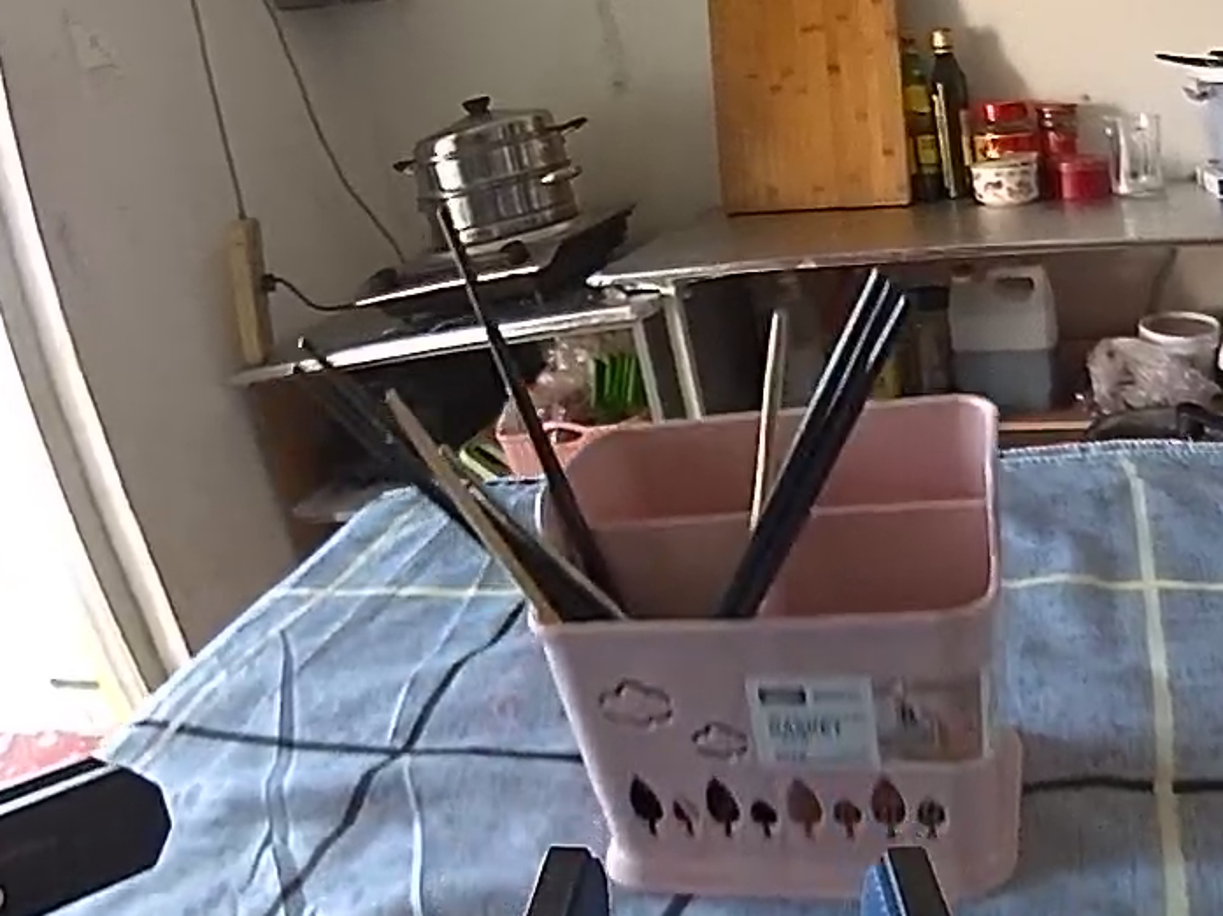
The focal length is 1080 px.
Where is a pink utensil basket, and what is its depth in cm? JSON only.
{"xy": [757, 760], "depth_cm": 34.4}
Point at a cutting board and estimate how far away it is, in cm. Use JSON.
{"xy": [806, 14], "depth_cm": 148.2}
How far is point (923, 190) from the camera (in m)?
1.56
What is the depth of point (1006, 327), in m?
1.55
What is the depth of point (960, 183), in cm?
153.3
